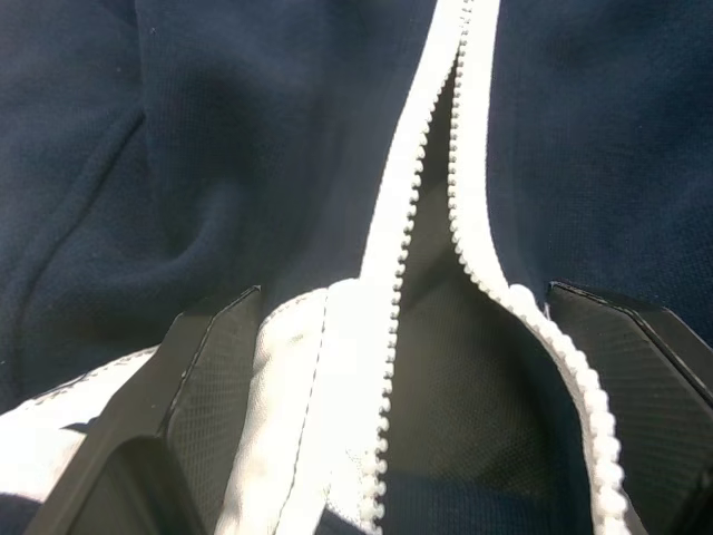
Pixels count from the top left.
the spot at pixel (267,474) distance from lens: 77 mm
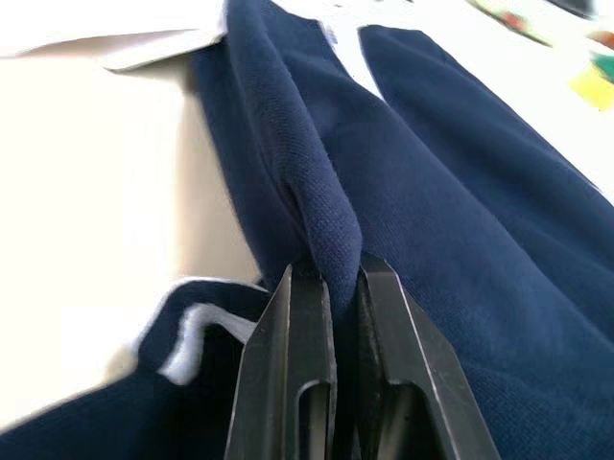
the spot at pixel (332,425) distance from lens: 60 mm
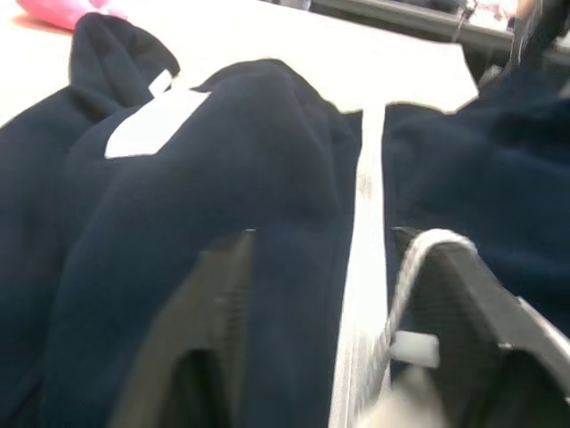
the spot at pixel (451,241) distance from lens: 82 mm
